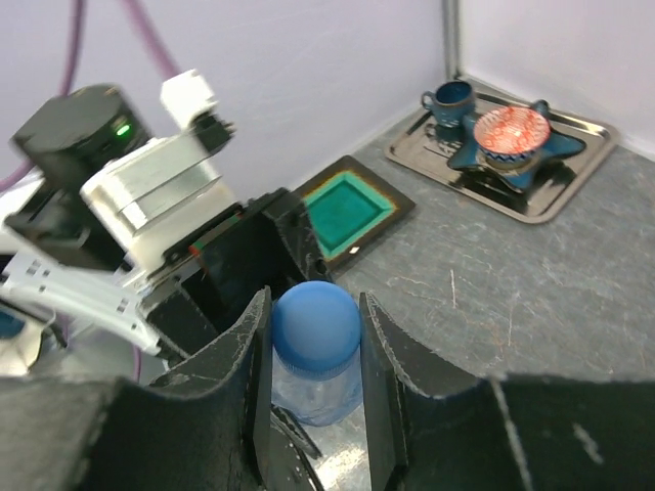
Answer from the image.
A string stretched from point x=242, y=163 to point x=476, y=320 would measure 52.6 cm.
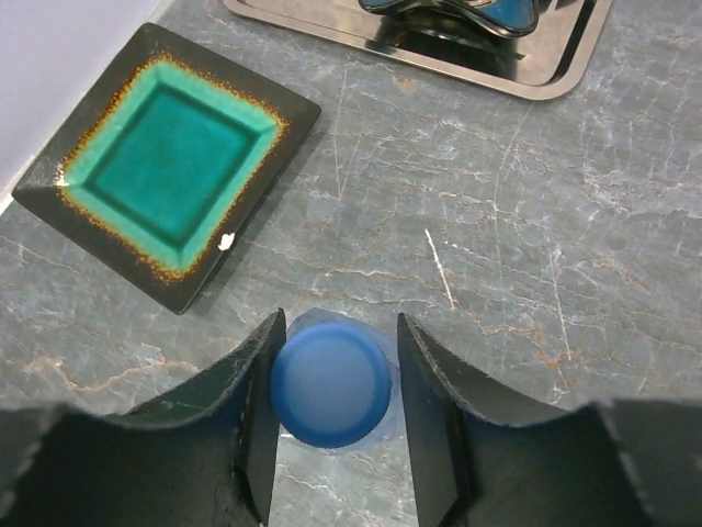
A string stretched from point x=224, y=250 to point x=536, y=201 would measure 25.1 cm.
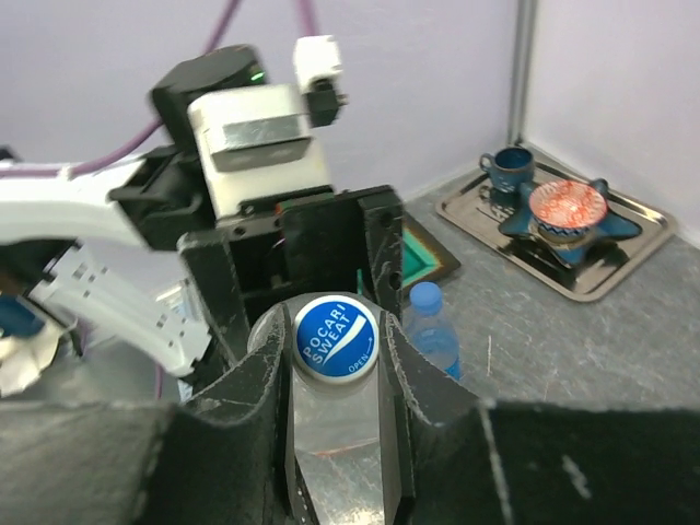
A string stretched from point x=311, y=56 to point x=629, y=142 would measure 77.0 cm.
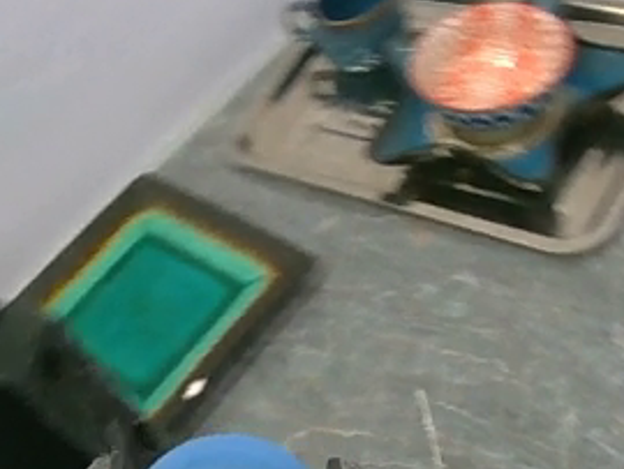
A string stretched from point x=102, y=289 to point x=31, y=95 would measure 18.9 cm.
